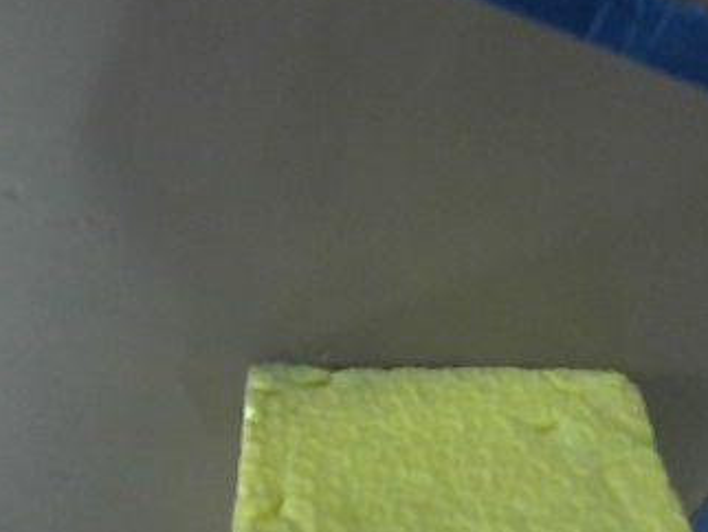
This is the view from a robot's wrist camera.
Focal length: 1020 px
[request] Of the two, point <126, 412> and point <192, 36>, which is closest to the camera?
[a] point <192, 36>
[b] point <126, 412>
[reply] a
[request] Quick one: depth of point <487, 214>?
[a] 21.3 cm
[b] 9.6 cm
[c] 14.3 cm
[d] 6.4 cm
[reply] c
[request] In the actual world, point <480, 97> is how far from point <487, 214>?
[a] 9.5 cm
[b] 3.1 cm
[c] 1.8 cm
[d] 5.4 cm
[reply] c
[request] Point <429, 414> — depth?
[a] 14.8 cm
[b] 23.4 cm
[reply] a
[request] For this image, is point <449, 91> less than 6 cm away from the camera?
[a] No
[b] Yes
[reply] a
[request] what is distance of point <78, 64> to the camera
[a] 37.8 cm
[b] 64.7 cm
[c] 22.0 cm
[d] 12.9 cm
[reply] d
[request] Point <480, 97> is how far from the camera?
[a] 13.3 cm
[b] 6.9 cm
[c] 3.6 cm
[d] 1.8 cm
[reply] a
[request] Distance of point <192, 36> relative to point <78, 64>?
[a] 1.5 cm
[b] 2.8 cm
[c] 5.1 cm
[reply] a
